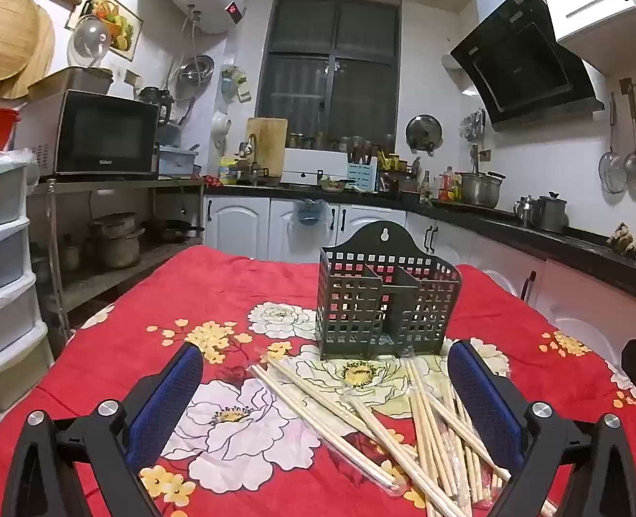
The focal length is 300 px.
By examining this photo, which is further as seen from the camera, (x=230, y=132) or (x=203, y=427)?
(x=230, y=132)

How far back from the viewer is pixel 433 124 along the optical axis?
2.059m

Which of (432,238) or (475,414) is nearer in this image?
(475,414)

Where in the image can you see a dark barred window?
(330,62)

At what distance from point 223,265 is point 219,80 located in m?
1.824

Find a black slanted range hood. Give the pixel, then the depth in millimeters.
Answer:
(521,55), 905 millimeters

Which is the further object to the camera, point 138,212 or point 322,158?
point 322,158

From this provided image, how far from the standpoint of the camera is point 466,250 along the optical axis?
0.990 metres

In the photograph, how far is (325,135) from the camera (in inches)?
88.34

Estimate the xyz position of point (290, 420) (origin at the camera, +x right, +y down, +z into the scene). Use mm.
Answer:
(-24, 143, 235)

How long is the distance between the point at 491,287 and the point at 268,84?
7.872 ft

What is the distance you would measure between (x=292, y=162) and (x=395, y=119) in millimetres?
898

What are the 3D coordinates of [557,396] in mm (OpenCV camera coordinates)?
(300, 171, 252)

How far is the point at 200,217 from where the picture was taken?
1.723m

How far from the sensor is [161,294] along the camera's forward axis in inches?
18.16

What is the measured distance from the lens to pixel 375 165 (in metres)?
2.206

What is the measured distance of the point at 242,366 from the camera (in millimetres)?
311

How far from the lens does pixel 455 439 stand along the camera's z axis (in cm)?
21.3

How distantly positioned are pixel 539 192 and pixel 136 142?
178.9 centimetres
